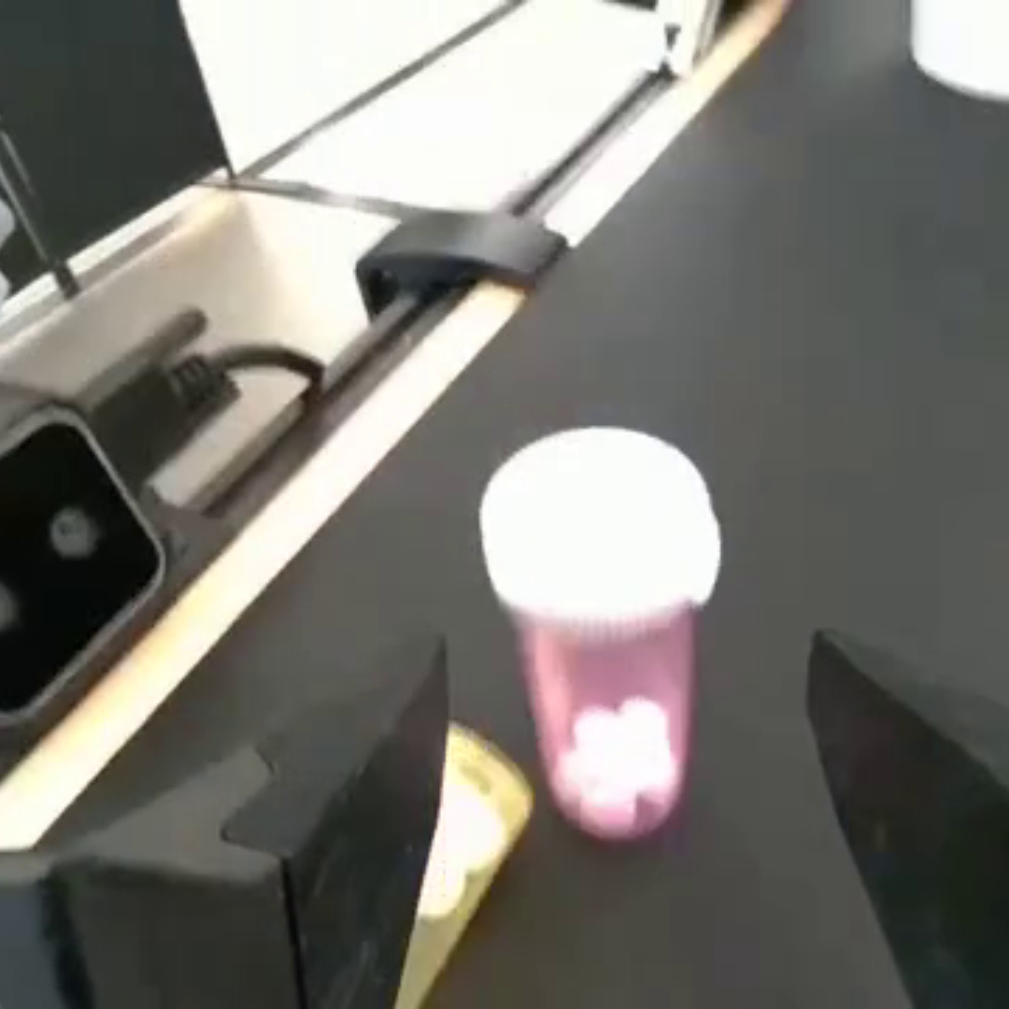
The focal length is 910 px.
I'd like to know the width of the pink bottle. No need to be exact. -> roughly 24 mm
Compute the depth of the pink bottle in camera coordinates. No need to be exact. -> 102 mm from the camera.
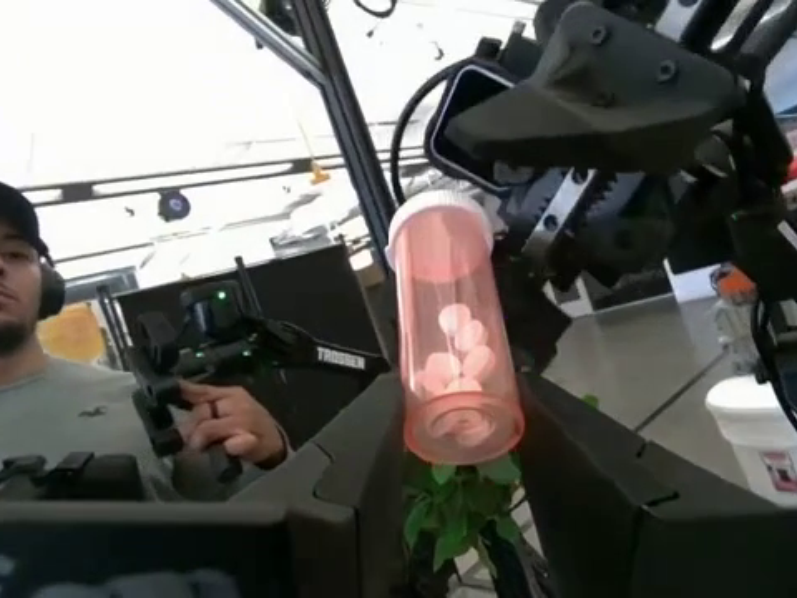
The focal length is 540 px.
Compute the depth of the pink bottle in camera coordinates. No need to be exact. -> 102 mm from the camera.
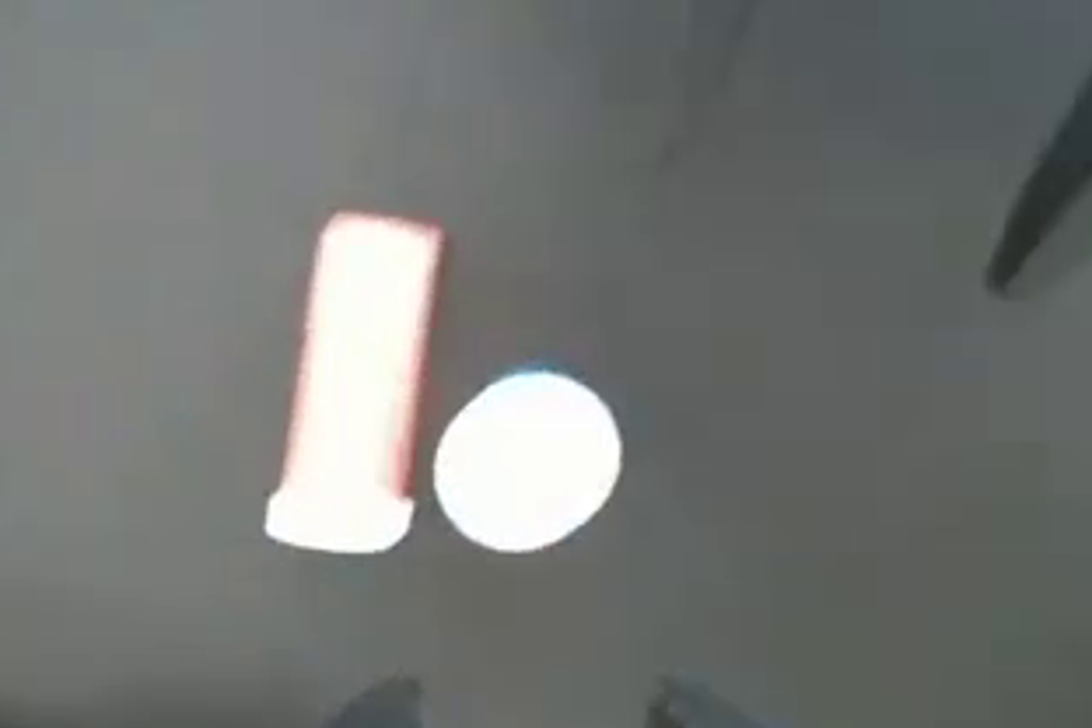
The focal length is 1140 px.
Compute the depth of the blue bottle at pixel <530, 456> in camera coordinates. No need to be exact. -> 186 mm from the camera.
